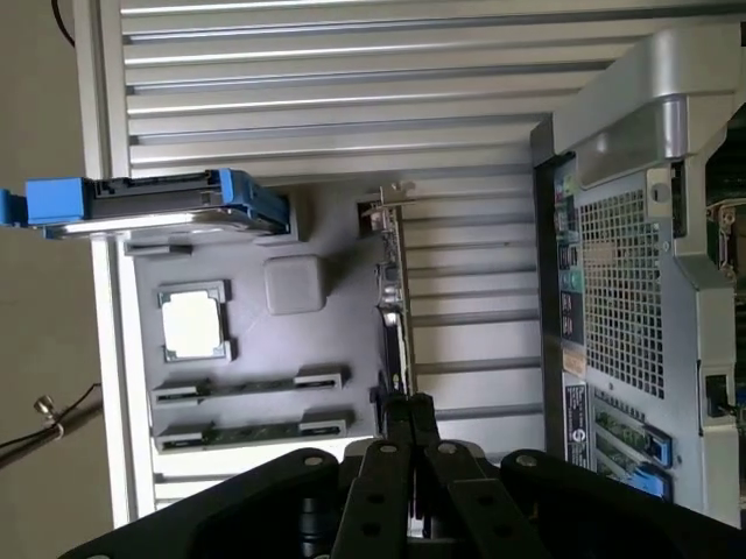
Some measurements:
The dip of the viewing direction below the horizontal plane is 89 degrees.
